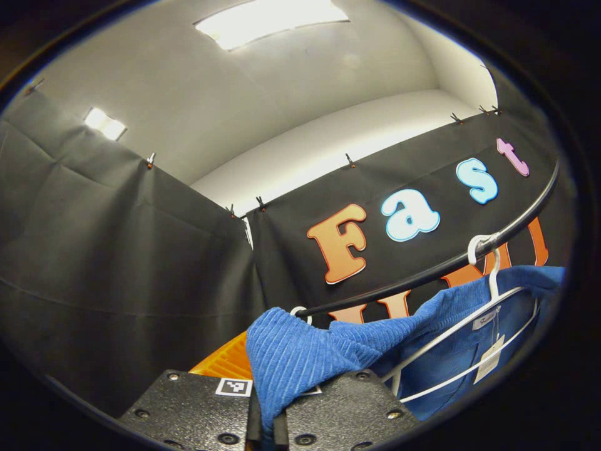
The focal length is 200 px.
Taking depth into account, the spot at pixel (422, 240) and the spot at pixel (200, 158) are 231.6 cm apart.
The image puts the spot at pixel (422, 240) at a depth of 63.7 cm.
Of the spot at pixel (200, 158) and the spot at pixel (193, 136), nearest the camera position is the spot at pixel (193, 136).
The camera is separated from the spot at pixel (188, 247) by 63.2 cm.
Of the two, the spot at pixel (209, 109) and the spot at pixel (156, 215), the one nearest the camera is the spot at pixel (156, 215).
